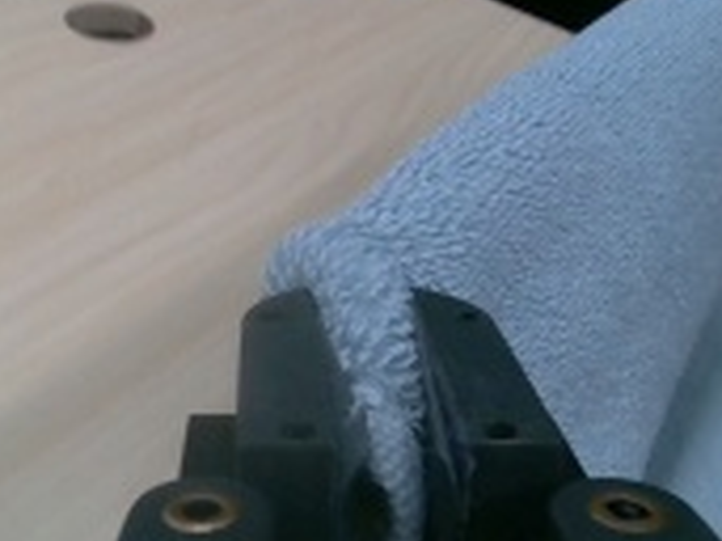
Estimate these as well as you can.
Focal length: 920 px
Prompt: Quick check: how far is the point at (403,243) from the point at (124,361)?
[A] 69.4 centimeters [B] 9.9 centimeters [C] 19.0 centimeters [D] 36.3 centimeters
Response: C

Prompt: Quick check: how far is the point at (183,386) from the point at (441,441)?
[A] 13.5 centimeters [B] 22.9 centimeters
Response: B

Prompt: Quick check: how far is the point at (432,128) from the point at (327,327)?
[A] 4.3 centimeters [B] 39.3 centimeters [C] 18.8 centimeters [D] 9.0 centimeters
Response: B

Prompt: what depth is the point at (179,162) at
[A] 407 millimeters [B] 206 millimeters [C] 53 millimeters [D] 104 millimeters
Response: A

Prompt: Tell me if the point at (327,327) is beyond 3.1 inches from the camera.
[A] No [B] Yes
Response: B

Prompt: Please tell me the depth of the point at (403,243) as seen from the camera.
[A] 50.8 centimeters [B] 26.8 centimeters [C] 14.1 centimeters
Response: C

